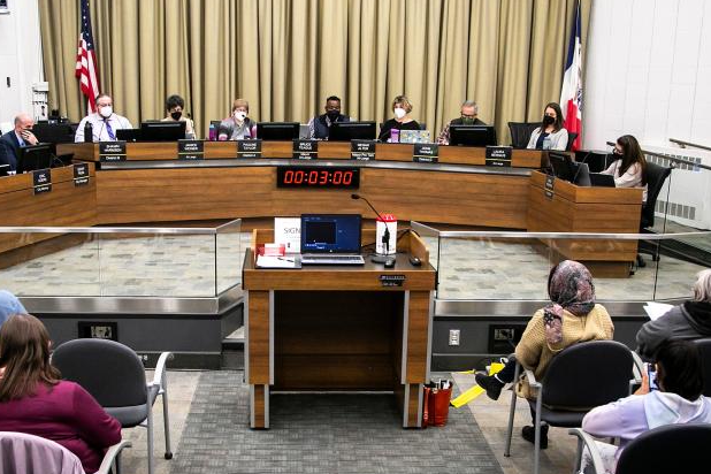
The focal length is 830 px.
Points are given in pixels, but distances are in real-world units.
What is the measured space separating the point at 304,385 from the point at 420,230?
125 cm

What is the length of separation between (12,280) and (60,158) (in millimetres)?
2553

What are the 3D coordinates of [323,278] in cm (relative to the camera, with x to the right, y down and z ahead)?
(-18, 24, 463)

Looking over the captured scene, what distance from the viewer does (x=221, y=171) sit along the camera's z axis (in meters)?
8.97

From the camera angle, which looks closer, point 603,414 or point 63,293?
point 603,414

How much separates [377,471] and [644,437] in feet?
5.71

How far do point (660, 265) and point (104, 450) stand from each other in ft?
13.7

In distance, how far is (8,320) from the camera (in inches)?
110

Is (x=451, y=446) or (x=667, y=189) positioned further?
(x=667, y=189)

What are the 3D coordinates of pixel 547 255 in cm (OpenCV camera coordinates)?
(131, 13, 575)

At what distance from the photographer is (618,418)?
325cm

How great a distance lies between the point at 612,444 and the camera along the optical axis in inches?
146

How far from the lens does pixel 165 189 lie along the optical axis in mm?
8811

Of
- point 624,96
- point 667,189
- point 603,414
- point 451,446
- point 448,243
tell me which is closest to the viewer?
point 603,414

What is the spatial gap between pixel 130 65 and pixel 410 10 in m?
3.97

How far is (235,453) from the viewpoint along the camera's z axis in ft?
14.6

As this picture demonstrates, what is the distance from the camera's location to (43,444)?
254 centimetres

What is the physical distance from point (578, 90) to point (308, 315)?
7687 millimetres

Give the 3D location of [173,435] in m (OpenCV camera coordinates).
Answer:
(-1.03, 1.12, 4.66)

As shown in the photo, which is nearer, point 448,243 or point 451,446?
point 451,446

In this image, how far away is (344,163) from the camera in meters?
9.13

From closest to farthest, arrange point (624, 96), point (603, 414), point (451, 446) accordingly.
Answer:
point (603, 414)
point (451, 446)
point (624, 96)

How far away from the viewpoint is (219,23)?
11.7 meters
